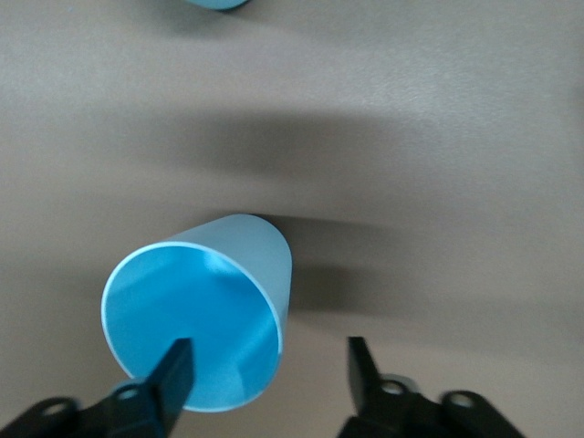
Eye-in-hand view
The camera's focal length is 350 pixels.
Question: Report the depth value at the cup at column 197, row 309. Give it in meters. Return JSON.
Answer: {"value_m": 0.201}

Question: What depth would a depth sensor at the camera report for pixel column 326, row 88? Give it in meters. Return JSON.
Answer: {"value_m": 0.187}

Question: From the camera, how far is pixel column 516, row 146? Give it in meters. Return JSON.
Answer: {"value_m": 0.179}

